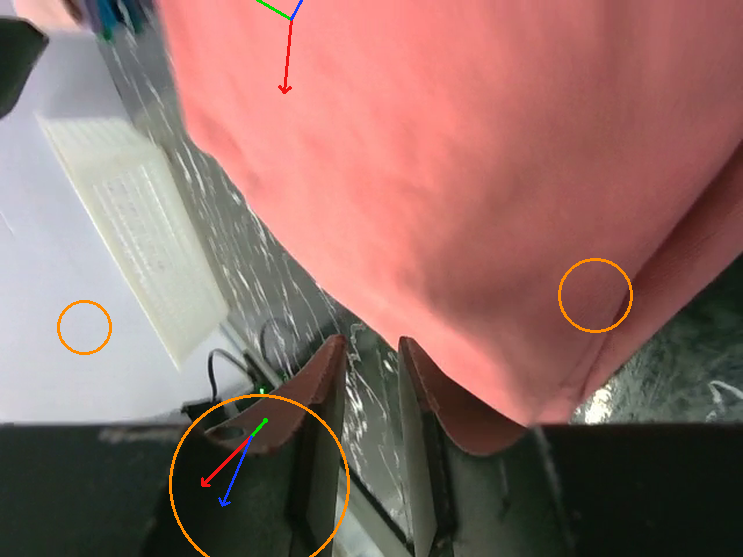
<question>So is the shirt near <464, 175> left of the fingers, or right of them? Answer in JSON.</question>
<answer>{"answer": "right"}</answer>
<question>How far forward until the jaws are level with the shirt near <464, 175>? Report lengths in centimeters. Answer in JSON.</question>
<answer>{"answer_cm": 1.1}</answer>
